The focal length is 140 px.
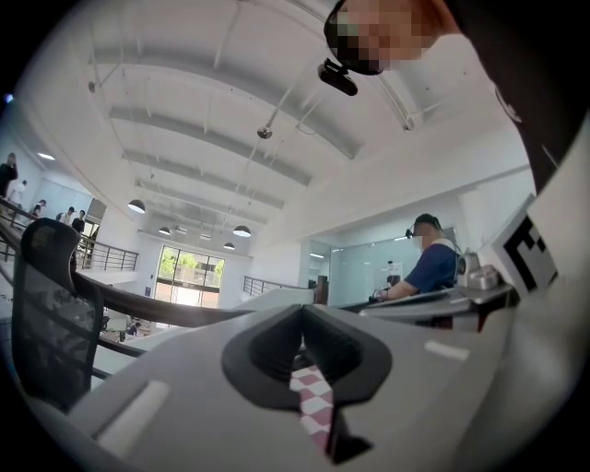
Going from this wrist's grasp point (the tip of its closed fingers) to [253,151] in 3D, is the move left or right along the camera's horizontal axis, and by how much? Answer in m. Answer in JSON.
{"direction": "left", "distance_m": 0.741}

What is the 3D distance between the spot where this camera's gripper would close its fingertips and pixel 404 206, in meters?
2.347

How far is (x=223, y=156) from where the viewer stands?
9.215 feet

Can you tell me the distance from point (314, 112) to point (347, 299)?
4.632 m

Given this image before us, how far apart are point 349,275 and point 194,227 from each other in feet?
20.829

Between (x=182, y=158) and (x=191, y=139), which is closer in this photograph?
(x=191, y=139)

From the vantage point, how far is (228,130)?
2219 millimetres

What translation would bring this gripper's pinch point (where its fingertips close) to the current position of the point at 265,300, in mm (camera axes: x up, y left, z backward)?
(-914, 498, -1838)

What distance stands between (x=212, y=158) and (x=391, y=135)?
3913 millimetres

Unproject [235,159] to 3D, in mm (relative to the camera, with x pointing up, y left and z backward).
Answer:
(1857, 1525, -2949)

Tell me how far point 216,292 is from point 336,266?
16.208 feet

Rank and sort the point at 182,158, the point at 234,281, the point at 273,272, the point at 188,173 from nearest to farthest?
the point at 182,158
the point at 188,173
the point at 273,272
the point at 234,281

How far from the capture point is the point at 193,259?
4981 millimetres

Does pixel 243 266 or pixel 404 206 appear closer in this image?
pixel 404 206

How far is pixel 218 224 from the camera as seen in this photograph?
542.6cm

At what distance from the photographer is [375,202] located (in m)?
2.137

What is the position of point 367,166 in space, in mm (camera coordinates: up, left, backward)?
(1332, -1299, -2318)

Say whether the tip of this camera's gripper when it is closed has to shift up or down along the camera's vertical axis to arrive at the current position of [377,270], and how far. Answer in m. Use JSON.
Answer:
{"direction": "down", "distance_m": 0.881}

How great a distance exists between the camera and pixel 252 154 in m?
2.079

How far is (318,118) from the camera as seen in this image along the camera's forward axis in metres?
1.909

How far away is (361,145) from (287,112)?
5.024 ft

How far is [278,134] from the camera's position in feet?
7.585

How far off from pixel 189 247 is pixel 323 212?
556.8 cm

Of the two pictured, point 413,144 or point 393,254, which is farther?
point 393,254

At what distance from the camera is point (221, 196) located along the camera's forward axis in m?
4.229

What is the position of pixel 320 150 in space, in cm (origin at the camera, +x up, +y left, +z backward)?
(179.2, -45.1, -261.2)

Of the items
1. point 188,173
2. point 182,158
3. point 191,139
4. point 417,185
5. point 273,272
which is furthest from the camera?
point 273,272
